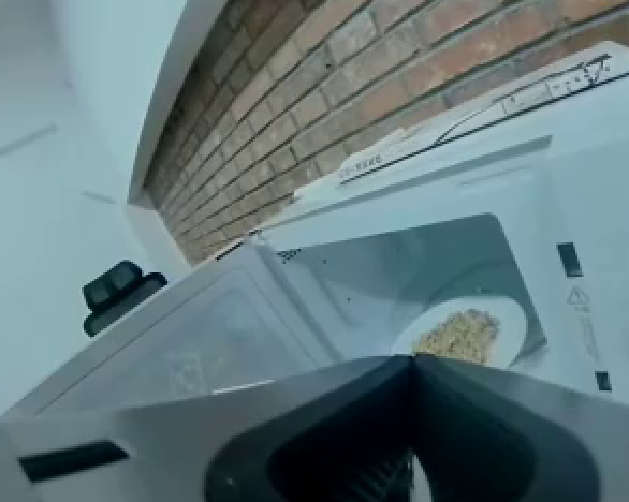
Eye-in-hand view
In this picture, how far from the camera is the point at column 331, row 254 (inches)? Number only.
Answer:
17.3
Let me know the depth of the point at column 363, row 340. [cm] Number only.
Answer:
43.2
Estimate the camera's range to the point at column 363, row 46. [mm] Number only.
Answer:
459
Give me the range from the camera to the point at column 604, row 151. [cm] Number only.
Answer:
6.8
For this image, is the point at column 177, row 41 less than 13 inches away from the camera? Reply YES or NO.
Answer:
NO.
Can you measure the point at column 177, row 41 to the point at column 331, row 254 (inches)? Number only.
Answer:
23.9
